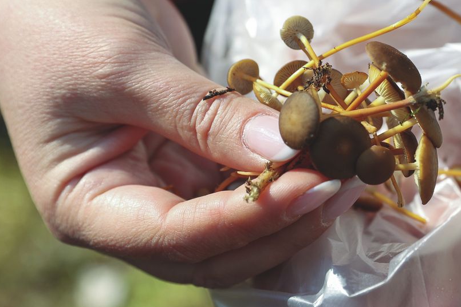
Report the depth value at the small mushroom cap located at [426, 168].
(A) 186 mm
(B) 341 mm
(A)
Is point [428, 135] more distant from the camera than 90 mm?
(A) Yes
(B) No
(A)
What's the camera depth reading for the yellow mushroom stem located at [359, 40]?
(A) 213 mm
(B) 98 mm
(A)
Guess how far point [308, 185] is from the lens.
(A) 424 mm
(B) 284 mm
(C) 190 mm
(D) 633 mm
(C)
